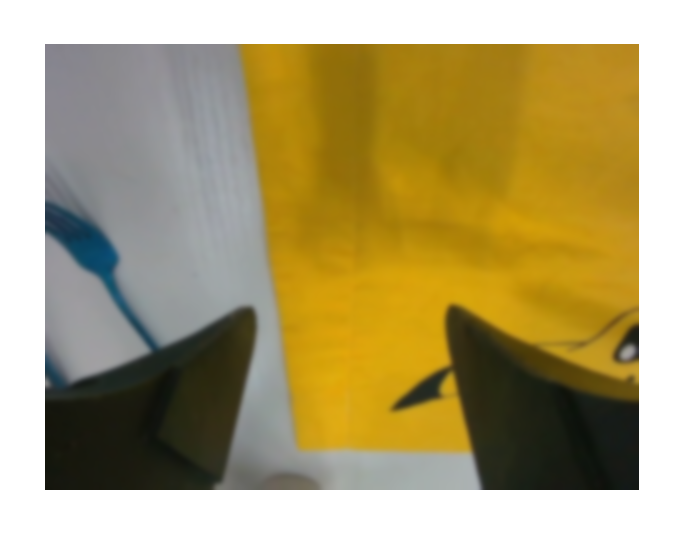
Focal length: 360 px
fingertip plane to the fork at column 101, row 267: 45 mm
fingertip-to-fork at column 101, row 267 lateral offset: Left 137 mm
